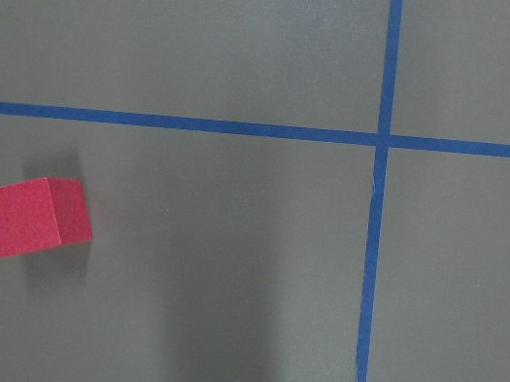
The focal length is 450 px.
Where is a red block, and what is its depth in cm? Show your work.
Position in the image: (39, 214)
Opposite edges: (31, 179), (45, 248)
Apparent span = √((45 - 31)² + (248 - 179)²) = 70 px
Real span ≈ 5.1 cm
Depth = focal length × real span / apparent span = 450 × 5.1 / 70 = 32.8 cm
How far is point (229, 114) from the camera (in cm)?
36.9
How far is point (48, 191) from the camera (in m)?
0.325
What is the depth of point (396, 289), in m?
0.362
